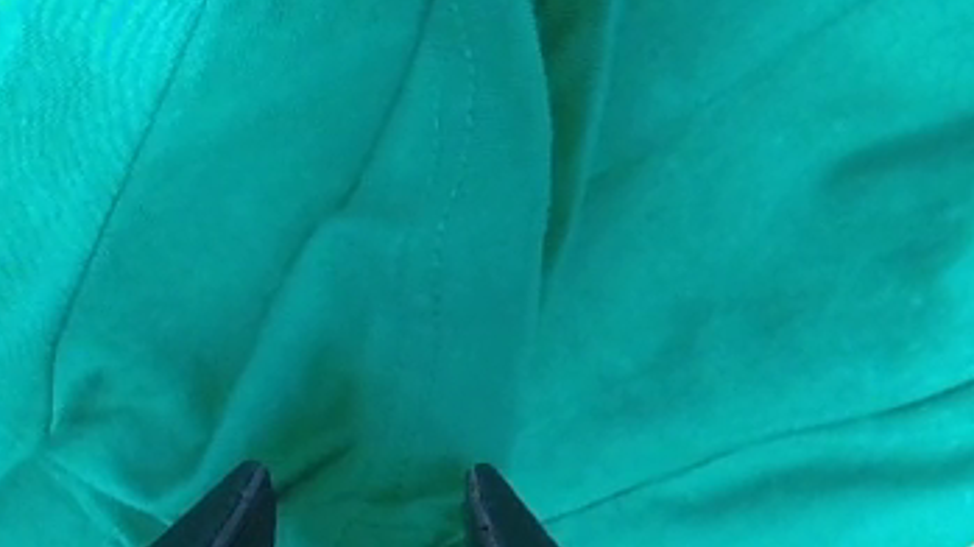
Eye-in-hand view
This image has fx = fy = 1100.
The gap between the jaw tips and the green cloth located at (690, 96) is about 7.7 centimetres.
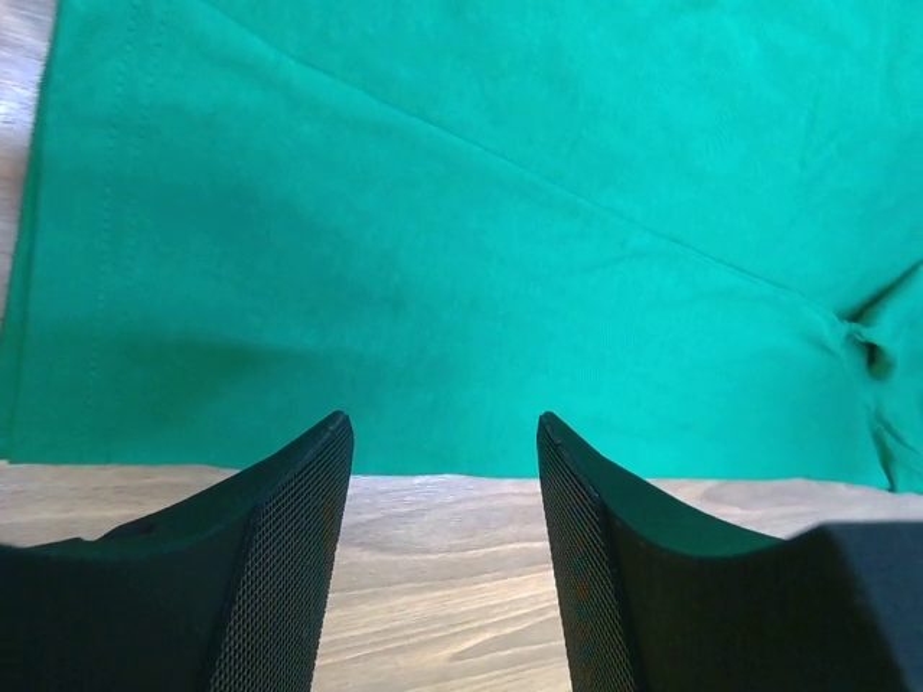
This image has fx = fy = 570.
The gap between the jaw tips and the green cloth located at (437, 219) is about 7.6 centimetres.
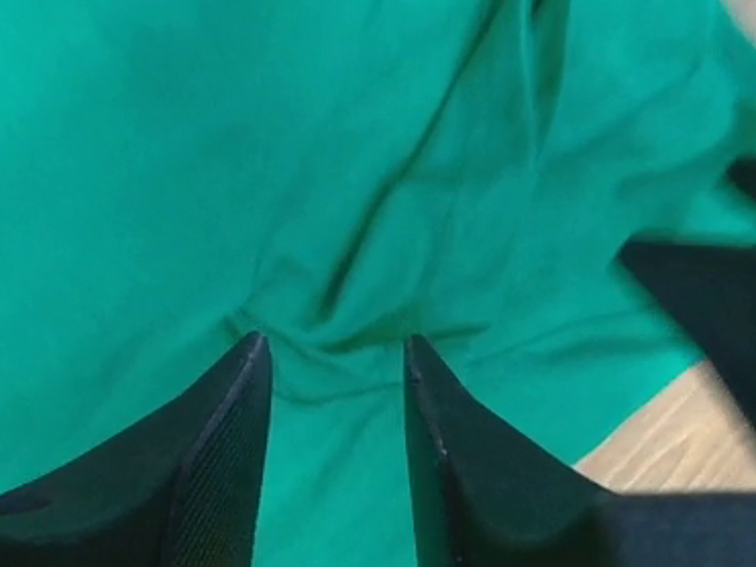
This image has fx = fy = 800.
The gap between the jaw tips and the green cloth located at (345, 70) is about 9.0 centimetres.
